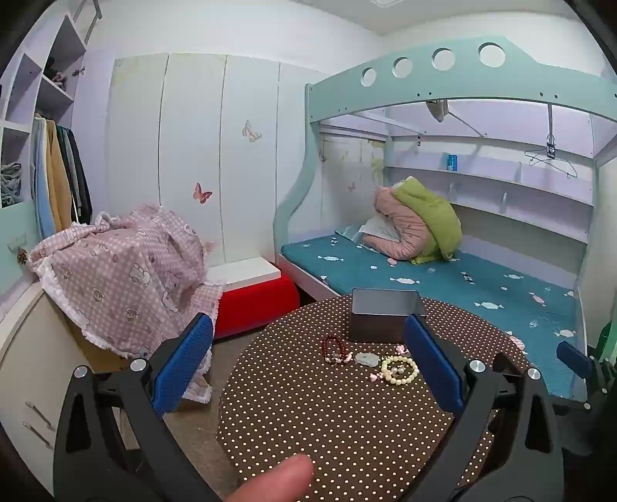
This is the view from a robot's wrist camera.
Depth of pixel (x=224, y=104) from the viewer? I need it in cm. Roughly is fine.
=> Approximately 124 cm
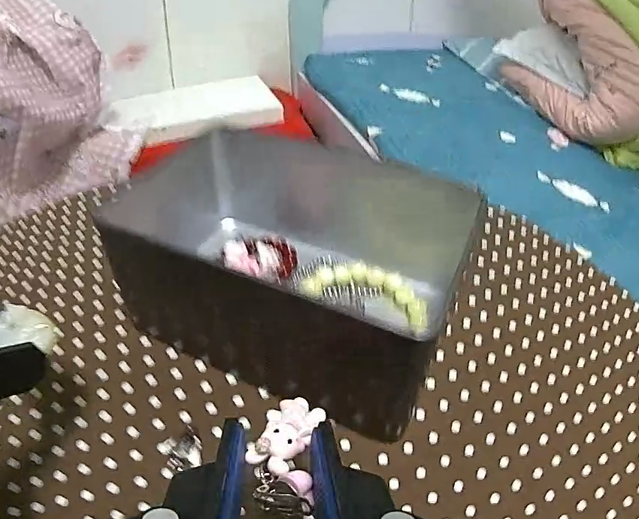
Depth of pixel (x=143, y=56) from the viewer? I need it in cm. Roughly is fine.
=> Approximately 125 cm
